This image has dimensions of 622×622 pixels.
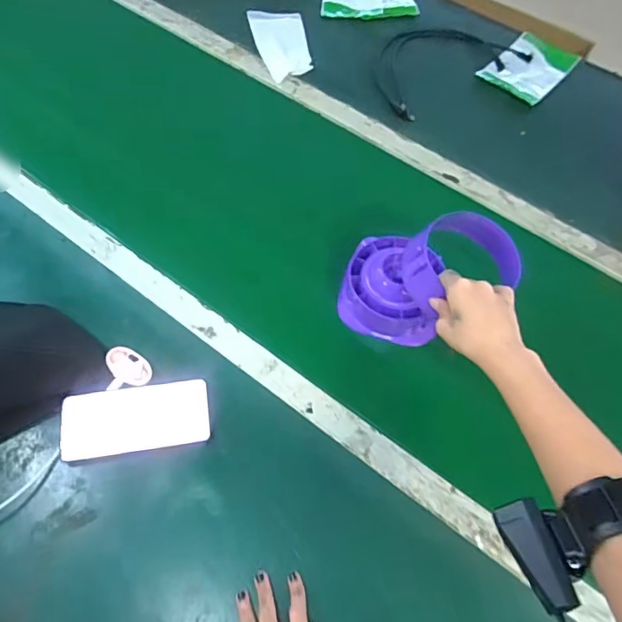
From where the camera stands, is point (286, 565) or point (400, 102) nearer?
point (286, 565)

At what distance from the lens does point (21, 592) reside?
19.41 inches

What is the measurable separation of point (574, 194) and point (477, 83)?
0.27 metres

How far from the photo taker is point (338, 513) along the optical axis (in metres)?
0.55

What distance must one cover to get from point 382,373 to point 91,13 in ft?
2.75

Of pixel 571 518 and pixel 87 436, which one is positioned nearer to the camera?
pixel 571 518

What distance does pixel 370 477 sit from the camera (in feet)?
1.87

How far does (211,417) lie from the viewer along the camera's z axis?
1.949ft

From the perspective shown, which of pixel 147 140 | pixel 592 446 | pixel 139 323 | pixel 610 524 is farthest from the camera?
pixel 147 140

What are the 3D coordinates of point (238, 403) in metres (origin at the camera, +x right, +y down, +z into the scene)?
(-0.086, 0.110, 0.602)

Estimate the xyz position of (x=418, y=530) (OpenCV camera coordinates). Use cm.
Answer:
(11.5, 23.6, 54.6)

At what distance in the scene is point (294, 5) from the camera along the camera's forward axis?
1041mm

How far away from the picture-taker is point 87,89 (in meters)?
0.79

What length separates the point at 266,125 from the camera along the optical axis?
86.3 cm

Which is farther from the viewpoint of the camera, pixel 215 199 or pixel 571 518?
pixel 215 199

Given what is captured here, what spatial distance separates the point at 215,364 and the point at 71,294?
220mm

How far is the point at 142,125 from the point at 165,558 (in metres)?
0.64

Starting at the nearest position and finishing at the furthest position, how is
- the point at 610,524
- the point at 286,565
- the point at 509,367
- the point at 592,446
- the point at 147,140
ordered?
the point at 610,524 < the point at 592,446 < the point at 509,367 < the point at 286,565 < the point at 147,140

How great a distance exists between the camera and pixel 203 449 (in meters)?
0.58

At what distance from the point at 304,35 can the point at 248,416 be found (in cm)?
74.7

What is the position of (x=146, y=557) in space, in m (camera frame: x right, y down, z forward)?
(-0.170, 0.254, 0.524)

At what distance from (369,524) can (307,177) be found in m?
0.56

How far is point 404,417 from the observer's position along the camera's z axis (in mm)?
816
